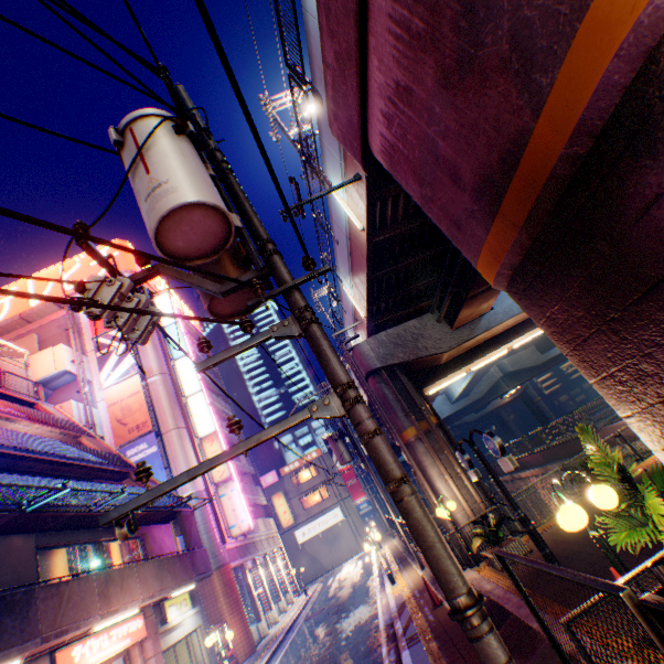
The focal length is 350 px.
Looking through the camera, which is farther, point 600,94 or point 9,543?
point 9,543

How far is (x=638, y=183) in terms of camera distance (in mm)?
2522

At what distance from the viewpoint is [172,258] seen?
11.9ft

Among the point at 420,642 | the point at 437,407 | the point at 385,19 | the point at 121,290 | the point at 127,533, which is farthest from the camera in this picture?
the point at 437,407

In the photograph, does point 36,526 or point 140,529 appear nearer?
point 36,526

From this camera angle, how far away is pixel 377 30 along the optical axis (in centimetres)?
428

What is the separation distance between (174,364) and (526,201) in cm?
2890

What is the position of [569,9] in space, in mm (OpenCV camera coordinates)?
(1580, -2144, 2393)

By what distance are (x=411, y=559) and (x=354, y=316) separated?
13778mm

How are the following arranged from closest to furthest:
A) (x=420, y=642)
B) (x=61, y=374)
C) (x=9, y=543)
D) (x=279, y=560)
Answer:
(x=420, y=642), (x=9, y=543), (x=61, y=374), (x=279, y=560)

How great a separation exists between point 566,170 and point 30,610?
41.9ft

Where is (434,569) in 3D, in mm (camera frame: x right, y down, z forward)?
(748, 1747, 2569)

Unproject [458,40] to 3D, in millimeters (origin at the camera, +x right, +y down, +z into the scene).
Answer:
(1158, -2676, 3292)

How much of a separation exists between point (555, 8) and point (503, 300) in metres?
15.0

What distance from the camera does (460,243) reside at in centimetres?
473

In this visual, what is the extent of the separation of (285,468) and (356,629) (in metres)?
33.8

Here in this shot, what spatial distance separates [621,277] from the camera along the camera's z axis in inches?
116

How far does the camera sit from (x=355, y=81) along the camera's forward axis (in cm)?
510

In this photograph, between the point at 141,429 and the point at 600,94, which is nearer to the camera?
the point at 600,94

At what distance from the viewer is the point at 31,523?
9.99 m

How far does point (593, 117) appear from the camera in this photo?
8.42 feet

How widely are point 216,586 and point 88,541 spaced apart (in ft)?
33.0

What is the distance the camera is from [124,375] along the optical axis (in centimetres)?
2498
